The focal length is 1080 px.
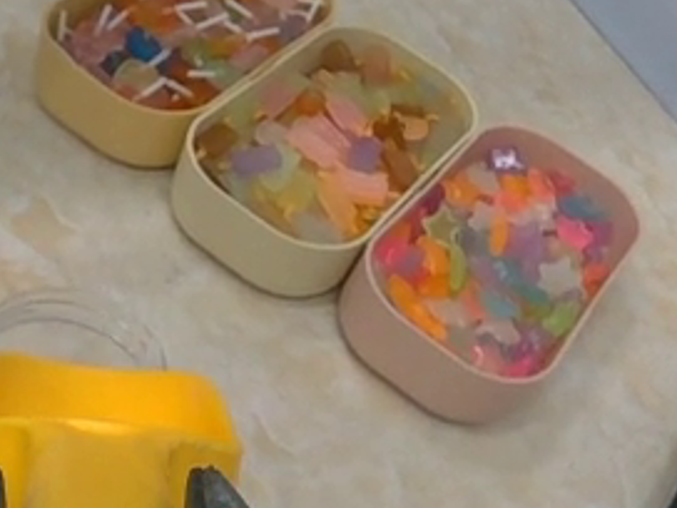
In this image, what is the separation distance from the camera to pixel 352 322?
51.6cm

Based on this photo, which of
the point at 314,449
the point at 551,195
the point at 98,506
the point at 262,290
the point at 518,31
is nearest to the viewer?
the point at 98,506

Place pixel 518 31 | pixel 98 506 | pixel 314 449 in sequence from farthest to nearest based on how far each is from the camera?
pixel 518 31 → pixel 314 449 → pixel 98 506

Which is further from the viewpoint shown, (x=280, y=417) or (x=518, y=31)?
(x=518, y=31)

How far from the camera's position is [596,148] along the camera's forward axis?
72.3 centimetres

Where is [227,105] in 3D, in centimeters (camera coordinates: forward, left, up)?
(54.4, 5.7, 7.3)

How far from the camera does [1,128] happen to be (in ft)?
1.755

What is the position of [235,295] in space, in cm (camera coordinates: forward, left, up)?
(52.0, 5.1, -2.0)

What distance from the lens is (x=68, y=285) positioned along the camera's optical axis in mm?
485

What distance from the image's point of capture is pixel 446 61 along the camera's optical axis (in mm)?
728

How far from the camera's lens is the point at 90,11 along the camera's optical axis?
22.45 inches

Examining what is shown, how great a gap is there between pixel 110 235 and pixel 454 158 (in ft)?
0.608

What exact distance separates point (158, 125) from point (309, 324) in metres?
0.121

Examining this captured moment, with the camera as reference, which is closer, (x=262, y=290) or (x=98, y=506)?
(x=98, y=506)

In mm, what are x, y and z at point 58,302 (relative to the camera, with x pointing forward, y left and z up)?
(475, 127, -21)

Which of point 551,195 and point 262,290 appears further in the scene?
point 551,195

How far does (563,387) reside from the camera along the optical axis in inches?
22.27

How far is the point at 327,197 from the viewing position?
0.554m

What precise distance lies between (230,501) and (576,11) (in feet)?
2.473

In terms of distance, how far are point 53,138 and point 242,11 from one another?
135 millimetres

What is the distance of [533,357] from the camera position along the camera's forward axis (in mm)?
536

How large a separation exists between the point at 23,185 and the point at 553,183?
0.291 m

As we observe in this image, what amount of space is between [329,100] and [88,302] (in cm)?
19.1
